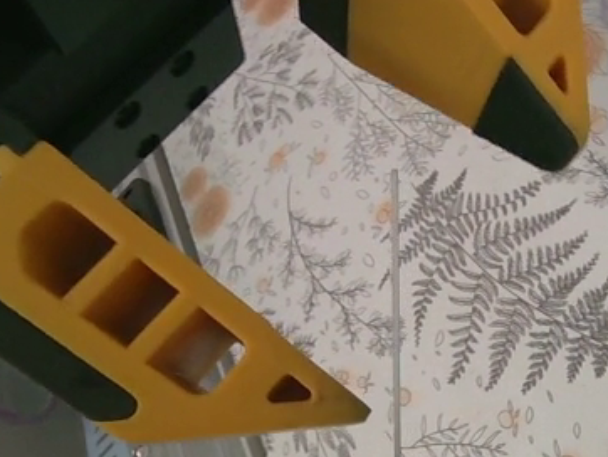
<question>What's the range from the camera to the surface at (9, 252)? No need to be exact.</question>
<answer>It's 9 cm away.</answer>
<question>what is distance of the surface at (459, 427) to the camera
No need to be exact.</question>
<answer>That's 29 cm.</answer>
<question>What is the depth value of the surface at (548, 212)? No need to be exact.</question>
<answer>Maybe 30 cm.</answer>
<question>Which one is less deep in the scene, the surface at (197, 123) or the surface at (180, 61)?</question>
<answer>Going with the surface at (180, 61).</answer>
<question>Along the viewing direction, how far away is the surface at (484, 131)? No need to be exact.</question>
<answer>14 cm or so.</answer>
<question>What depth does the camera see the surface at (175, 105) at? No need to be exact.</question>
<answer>The surface at (175, 105) sits about 16 cm away.</answer>
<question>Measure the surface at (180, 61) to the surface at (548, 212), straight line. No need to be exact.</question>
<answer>They're about 21 cm apart.</answer>
